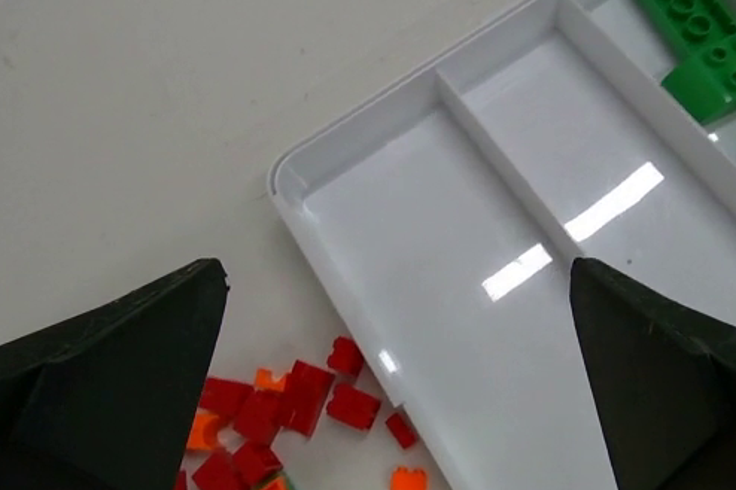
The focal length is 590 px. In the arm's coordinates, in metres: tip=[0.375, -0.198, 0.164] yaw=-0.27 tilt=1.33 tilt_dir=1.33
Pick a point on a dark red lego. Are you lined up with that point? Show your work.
Dark red lego: at (353, 407)
Spot straight below the gripper: (450, 366)
Offset right in the picture ≈ -0.045 m
Offset up in the picture ≈ -0.019 m
Picture right, in the arm's axes = (cos(yaw), sin(yaw)) = (cos(-0.27), sin(-0.27)) = (0.964, -0.267)
Picture up, in the arm's axes = (-sin(yaw), cos(yaw)) = (0.267, 0.964)
Move = offset right · picture right + offset up · picture up = -0.045 · (0.964, -0.267) + (-0.019) · (0.267, 0.964) = (-0.048, -0.006) m
Goal = tip + move = (0.375, -0.198) + (-0.048, -0.006) = (0.327, -0.204) m
Distance to move = √((-0.048)² + (-0.006)²) = 0.048 m
Lined up (within 0.02 m)? 0.048 ≥ 0.02, so no
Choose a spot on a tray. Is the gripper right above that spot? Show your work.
Tray: at (535, 148)
Spot straight below the gripper: (450, 366)
Offset right in the picture ≈ 0.050 m
Offset up in the picture ≈ 0.111 m
Picture right, in the arm's axes = (cos(yaw), sin(yaw)) = (cos(-0.27), sin(-0.27)) = (0.964, -0.267)
Picture up, in the arm's axes = (-sin(yaw), cos(yaw)) = (0.267, 0.964)
Move = offset right · picture right + offset up · picture up = 0.050 · (0.964, -0.267) + 0.111 · (0.267, 0.964) = (0.078, 0.094) m
Goal = tip + move = (0.375, -0.198) + (0.078, 0.094) = (0.453, -0.104) m
Distance to move = √(0.078² + 0.094²) = 0.122 m
Lined up (within 0.02 m)? 0.122 ≥ 0.02, so no
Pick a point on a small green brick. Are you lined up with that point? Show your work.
Small green brick: at (727, 73)
Spot straight below the gripper: (450, 366)
Offset right in the picture ≈ 0.146 m
Offset up in the picture ≈ 0.132 m
Picture right, in the arm's axes = (cos(yaw), sin(yaw)) = (cos(-0.27), sin(-0.27)) = (0.964, -0.267)
Picture up, in the arm's axes = (-sin(yaw), cos(yaw)) = (0.267, 0.964)
Move = offset right · picture right + offset up · picture up = 0.146 · (0.964, -0.267) + 0.132 · (0.267, 0.964) = (0.176, 0.088) m
Goal = tip + move = (0.375, -0.198) + (0.176, 0.088) = (0.551, -0.110) m
Distance to move = √(0.176² + 0.088²) = 0.197 m
Lined up (within 0.02 m)? 0.197 ≥ 0.02, so no
